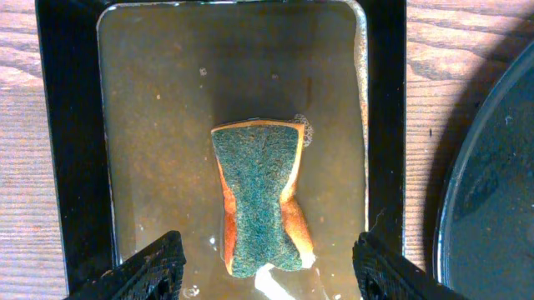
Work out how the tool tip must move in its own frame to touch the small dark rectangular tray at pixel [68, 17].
Left: 11.0 centimeters; up: 7.3 centimeters; forward: 9.3 centimeters.
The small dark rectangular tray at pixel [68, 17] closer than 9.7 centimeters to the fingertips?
No.
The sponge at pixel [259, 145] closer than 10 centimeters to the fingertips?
Yes.
